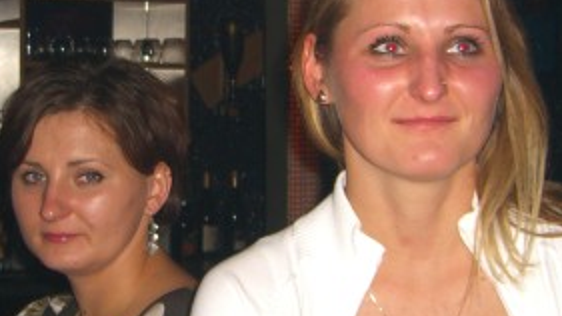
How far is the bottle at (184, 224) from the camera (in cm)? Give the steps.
Endpoints: (184, 197), (185, 260)
Real size ≈ 19.7 cm
Size in pixels = sqrt((185 - 184)^2 + (260 - 197)^2) = 63 px
Focal length ≈ 1320 px
Distance = focal length * real size / size in pixels = 1320 * 19.7 / 63 = 412.8 cm
